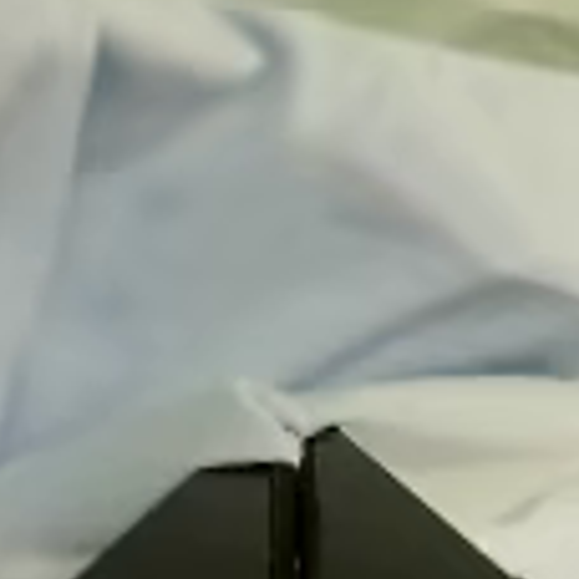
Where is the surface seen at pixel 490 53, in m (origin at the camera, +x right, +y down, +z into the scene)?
(0.050, -0.059, 0.302)

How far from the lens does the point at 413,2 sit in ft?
0.91

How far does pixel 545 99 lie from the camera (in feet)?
1.06

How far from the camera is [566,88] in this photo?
12.93 inches

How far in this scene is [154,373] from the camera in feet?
0.86

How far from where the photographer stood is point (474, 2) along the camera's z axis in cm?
29.3

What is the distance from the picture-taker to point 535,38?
1.025ft

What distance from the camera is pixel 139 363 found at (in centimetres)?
25.9

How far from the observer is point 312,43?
0.26 m

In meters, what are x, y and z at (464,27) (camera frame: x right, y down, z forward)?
(0.042, -0.063, 0.293)

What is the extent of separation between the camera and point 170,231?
10.03 inches
